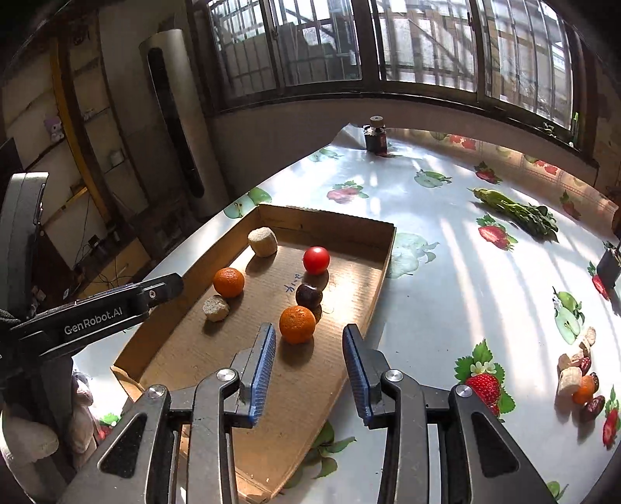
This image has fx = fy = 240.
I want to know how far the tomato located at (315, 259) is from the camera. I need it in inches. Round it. 10 in
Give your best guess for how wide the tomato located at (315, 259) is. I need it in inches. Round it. 1 in
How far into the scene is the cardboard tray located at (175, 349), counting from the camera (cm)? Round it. 22 cm
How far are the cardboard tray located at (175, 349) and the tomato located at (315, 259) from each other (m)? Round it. 0.18 m
